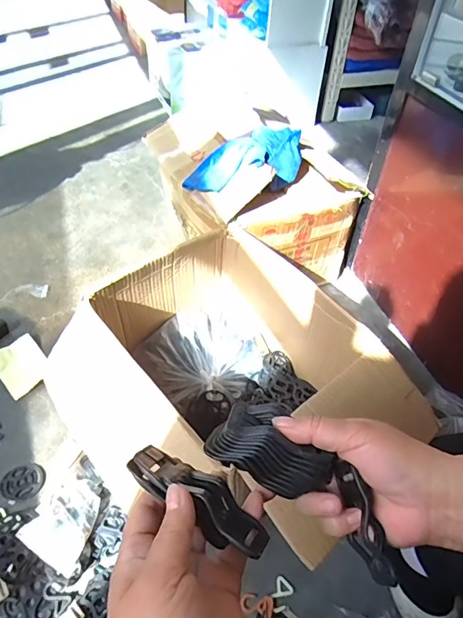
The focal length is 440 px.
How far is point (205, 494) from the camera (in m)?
0.253
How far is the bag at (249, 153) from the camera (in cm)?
89.6
